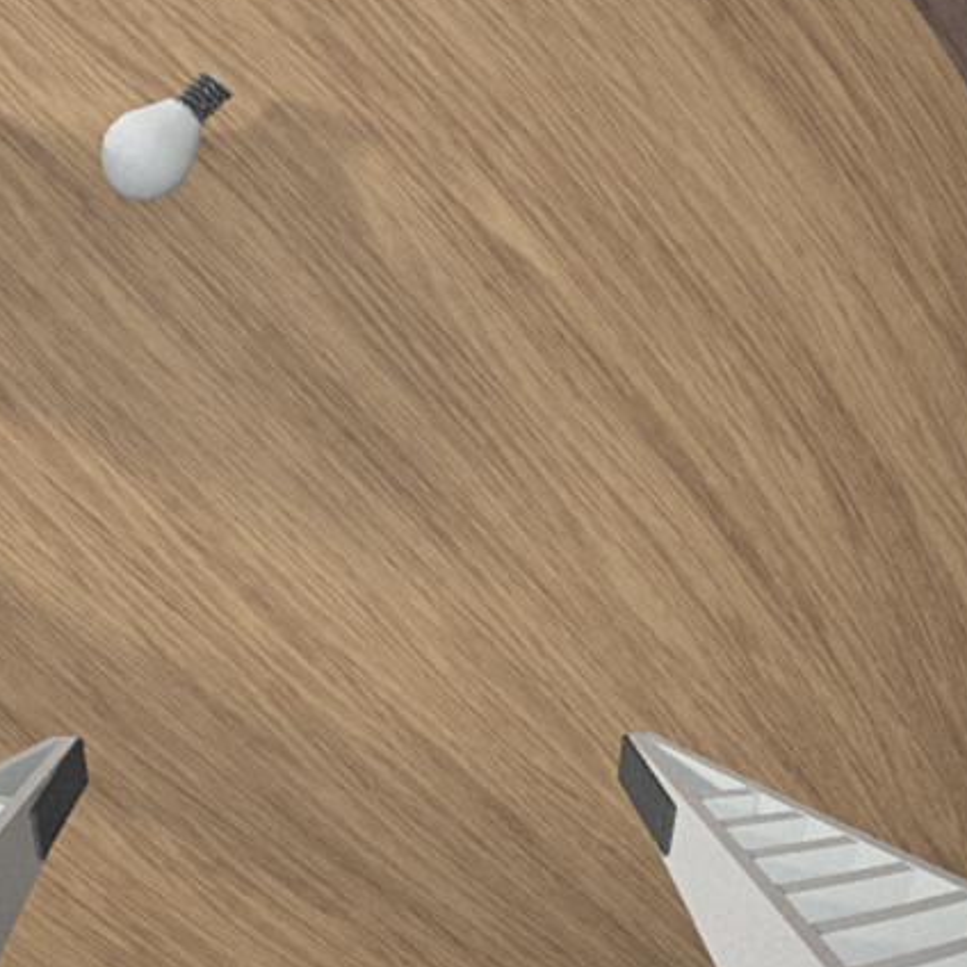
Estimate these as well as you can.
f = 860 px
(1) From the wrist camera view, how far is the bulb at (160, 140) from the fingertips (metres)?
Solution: about 0.20 meters
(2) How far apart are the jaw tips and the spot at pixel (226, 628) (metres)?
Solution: about 0.20 meters
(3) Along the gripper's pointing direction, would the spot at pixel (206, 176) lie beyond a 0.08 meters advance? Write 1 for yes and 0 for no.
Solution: 1
